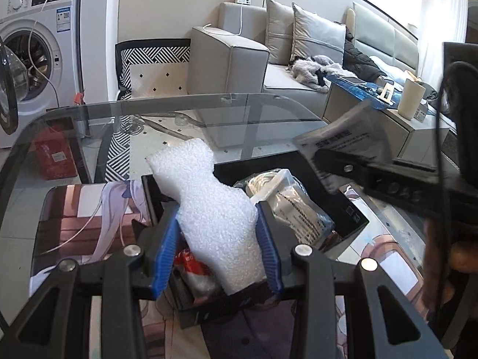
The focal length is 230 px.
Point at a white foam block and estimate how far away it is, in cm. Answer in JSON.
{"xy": [216, 215], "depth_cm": 11.3}
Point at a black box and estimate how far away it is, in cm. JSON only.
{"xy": [347, 217], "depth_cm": 19.0}
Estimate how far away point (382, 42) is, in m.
1.74
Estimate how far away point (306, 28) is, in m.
1.21
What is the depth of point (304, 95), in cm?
107.0
